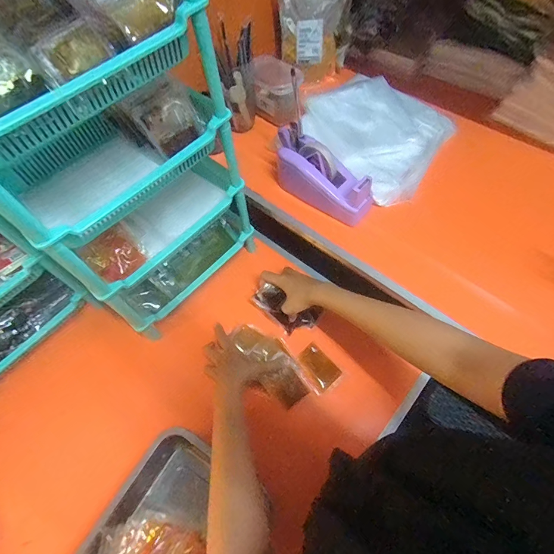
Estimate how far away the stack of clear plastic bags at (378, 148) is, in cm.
76.5
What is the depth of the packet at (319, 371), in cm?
62.5
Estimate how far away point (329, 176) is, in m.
0.631
